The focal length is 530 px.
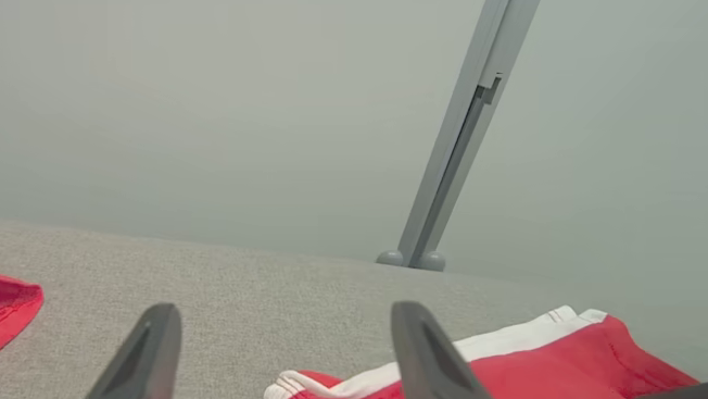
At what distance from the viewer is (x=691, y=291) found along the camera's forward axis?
0.993 meters

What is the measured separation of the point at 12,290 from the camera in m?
0.290

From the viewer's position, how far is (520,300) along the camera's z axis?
48.3cm

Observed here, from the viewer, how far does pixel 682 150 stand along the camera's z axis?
0.847 meters

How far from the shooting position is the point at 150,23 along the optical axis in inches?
23.40

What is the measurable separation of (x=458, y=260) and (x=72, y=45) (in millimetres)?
613

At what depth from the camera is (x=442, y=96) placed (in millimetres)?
719

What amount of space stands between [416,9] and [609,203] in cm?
44.2

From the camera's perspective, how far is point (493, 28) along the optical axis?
0.702 metres

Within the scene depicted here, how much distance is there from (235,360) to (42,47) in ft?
1.541

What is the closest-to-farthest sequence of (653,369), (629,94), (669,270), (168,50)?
(653,369), (168,50), (629,94), (669,270)

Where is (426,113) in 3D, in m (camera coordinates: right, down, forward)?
(0.092, -0.109, 0.723)

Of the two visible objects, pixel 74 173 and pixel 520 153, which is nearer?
pixel 74 173

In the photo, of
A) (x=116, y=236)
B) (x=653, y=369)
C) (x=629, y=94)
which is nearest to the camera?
(x=653, y=369)

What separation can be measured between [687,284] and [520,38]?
579 mm

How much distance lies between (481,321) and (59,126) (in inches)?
20.57

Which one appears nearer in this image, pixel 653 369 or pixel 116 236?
pixel 653 369

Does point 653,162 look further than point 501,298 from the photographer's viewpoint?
Yes

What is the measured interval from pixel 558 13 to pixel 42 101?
0.636 meters

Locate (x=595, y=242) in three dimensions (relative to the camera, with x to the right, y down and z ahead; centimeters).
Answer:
(38.3, 7.2, 89.7)

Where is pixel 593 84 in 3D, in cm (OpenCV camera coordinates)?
(31.8, -15.2, 76.8)

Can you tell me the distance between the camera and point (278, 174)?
71.1cm

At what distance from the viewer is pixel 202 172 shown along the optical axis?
26.97 inches
